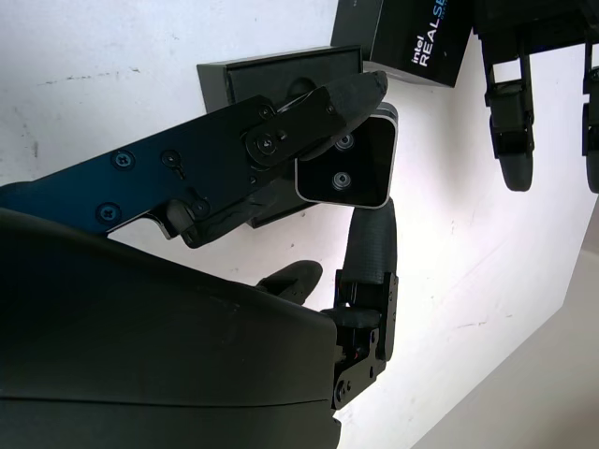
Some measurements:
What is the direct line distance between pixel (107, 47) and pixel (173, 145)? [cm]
Roughly 13.4 cm.
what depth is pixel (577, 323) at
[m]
The depth is 1.049 m.
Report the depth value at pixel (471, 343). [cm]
Somewhere near 56.8 cm.
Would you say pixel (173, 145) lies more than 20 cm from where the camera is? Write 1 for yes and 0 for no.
0
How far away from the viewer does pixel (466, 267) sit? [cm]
Maybe 46.5 cm.
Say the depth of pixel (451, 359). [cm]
Pixel (451, 359) sits about 54.8 cm away.
